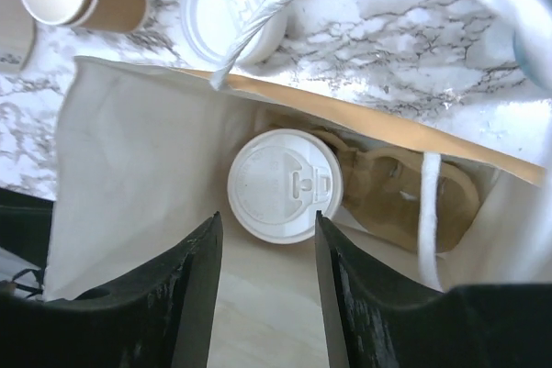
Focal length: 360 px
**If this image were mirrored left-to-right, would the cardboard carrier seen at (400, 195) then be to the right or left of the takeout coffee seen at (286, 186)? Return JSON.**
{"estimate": "left"}

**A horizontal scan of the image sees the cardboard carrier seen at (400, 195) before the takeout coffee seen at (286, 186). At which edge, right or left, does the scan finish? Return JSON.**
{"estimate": "left"}

